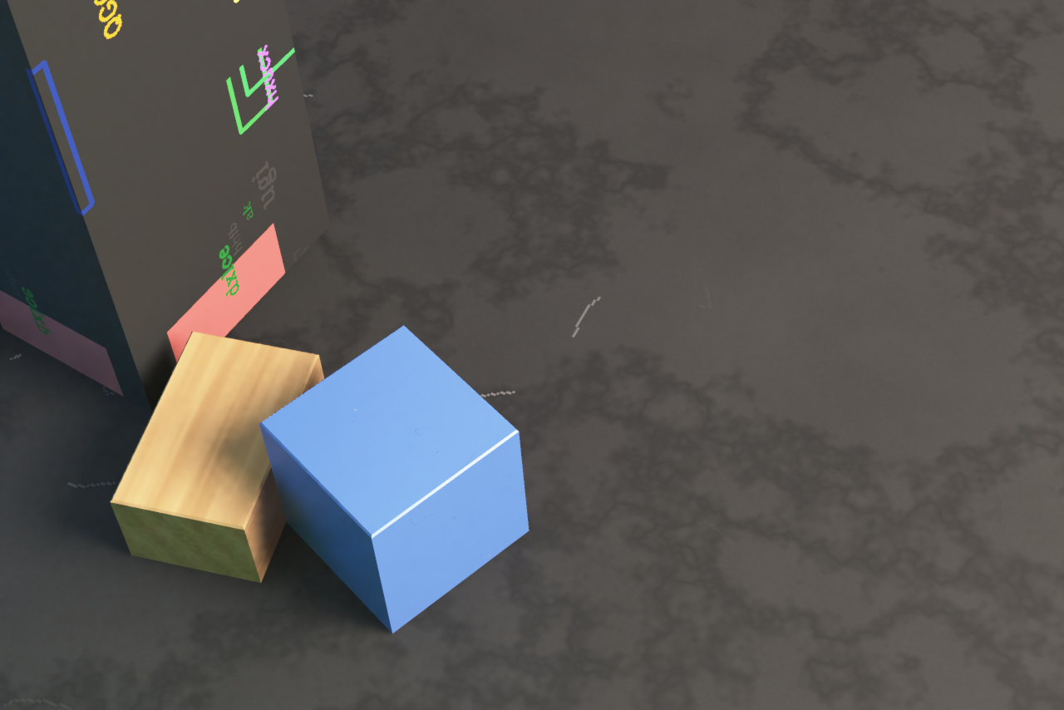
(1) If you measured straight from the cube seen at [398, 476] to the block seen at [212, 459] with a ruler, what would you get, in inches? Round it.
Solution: roughly 2 inches
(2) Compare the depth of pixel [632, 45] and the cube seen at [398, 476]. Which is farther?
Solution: Looks like pixel [632, 45].
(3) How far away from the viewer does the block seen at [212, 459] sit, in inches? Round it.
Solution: The block seen at [212, 459] sits about 18 inches away.
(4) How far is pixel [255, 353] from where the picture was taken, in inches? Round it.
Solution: Depth: 19 inches.
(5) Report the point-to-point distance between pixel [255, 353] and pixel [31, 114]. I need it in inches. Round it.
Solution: About 3 inches.
